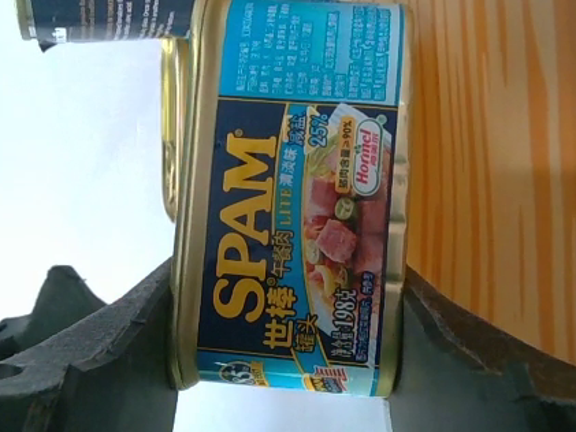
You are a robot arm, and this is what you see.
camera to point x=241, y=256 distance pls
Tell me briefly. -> In this image, the depth of point x=241, y=256 is roughly 111 millimetres.
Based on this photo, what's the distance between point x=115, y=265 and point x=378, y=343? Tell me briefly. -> The 3D distance between point x=115, y=265 and point x=378, y=343 comes to 720 millimetres.
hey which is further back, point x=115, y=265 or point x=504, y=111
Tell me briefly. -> Measured from the camera, the farther of point x=115, y=265 and point x=504, y=111 is point x=115, y=265.
